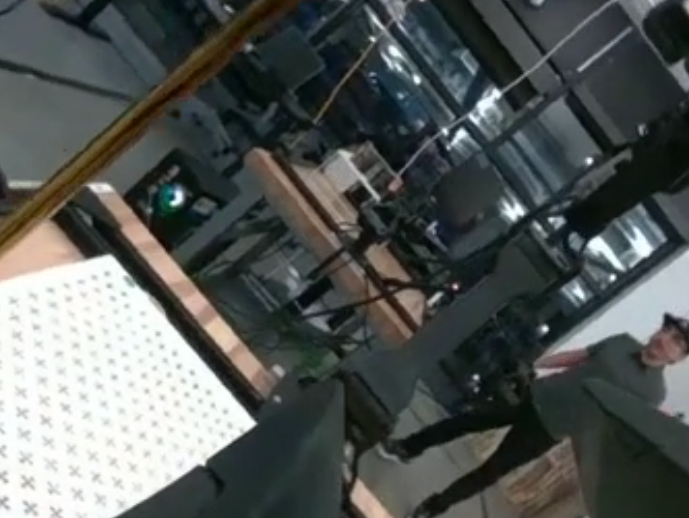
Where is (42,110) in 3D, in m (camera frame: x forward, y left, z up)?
(3.263, 1.390, 0.680)

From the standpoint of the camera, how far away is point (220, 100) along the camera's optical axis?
17.434ft

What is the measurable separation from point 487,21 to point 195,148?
2.143 metres

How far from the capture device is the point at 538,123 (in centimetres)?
420.1

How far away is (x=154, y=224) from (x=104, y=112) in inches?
61.45

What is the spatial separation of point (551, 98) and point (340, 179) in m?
2.082

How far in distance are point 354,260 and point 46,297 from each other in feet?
5.569

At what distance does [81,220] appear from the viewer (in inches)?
29.67

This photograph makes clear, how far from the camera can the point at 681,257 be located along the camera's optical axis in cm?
509.0

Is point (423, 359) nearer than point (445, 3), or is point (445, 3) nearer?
point (423, 359)

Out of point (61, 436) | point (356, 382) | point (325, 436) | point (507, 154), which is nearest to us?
point (325, 436)

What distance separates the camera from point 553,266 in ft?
2.363

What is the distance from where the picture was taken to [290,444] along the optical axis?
8.0cm

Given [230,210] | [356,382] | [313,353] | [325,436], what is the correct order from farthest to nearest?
[313,353] → [230,210] → [356,382] → [325,436]

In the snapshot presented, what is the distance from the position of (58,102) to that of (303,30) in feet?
6.197

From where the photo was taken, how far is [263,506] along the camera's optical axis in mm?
65

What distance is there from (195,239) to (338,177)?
722 mm

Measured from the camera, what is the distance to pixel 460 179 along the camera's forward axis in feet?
12.415

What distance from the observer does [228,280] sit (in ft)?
9.923

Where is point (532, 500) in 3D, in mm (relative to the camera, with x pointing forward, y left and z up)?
(5491, -1608, -2059)

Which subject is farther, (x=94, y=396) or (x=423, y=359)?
(x=423, y=359)

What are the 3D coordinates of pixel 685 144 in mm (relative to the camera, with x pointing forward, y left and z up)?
(477, -251, 85)

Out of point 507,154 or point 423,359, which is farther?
point 507,154
